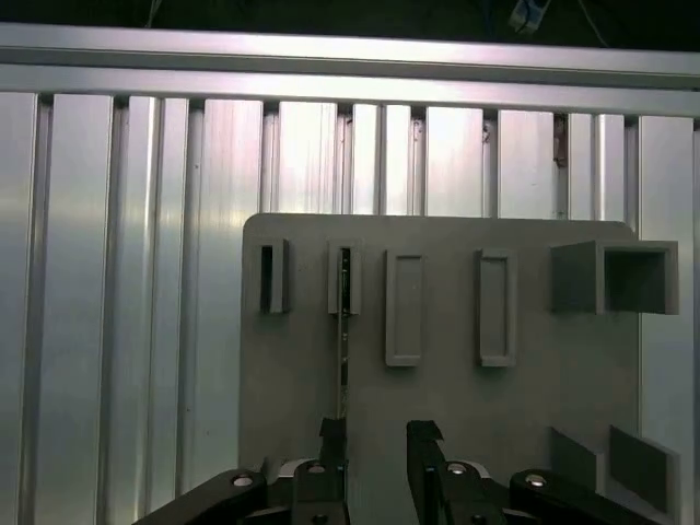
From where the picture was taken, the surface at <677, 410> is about 0.233 m away.
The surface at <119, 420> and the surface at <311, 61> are 0.215 m apart.
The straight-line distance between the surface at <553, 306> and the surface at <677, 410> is 0.093 m.
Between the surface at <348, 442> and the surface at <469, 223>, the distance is 0.128 m.
